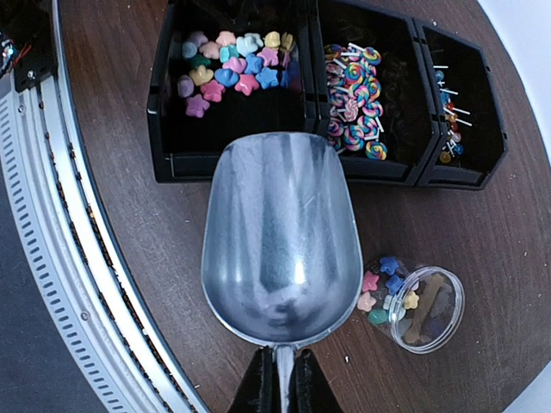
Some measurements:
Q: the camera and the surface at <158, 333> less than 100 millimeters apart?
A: No.
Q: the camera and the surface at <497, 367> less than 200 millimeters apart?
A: No.
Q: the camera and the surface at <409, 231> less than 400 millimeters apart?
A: Yes.
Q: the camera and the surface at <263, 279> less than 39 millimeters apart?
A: No.
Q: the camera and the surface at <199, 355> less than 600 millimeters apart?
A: Yes.
